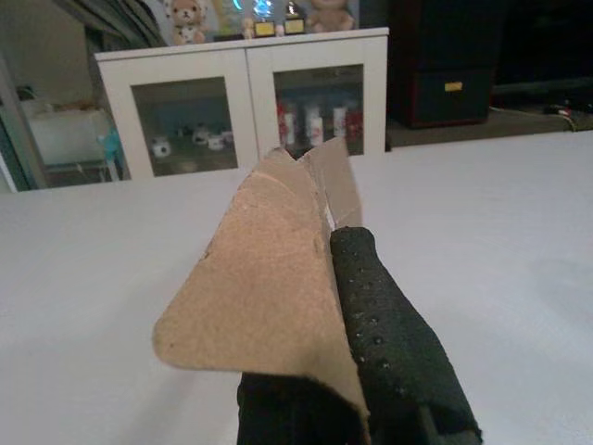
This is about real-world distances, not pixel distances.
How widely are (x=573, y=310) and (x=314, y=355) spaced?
238 millimetres

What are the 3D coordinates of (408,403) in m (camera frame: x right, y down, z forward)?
(0.017, 0.029, 0.060)

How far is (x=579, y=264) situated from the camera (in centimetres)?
27.1

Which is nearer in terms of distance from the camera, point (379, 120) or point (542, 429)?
point (542, 429)

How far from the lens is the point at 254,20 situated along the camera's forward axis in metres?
1.061

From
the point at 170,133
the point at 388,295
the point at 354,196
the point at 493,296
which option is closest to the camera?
the point at 388,295

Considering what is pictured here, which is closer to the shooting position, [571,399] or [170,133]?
[571,399]

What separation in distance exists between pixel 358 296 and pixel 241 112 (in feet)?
3.019

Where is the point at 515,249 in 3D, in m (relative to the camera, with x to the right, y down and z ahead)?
(0.169, 0.021, 0.294)

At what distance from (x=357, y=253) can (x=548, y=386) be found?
0.170 m

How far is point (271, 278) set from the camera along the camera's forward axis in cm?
6.6

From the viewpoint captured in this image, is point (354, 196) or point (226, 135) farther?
point (226, 135)

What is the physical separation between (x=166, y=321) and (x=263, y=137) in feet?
3.041

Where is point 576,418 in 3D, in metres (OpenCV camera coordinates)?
(0.125, 0.088, 0.170)

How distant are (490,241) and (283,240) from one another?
284 mm

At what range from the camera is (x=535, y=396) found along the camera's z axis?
182 mm

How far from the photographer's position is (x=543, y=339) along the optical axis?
21.3 centimetres

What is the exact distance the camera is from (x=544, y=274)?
0.263m

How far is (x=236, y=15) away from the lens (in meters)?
1.065

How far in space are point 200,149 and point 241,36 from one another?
366 millimetres

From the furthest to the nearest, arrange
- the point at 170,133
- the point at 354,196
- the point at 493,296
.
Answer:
1. the point at 170,133
2. the point at 493,296
3. the point at 354,196

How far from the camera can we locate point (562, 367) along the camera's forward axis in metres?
0.195

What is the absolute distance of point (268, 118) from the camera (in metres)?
0.943
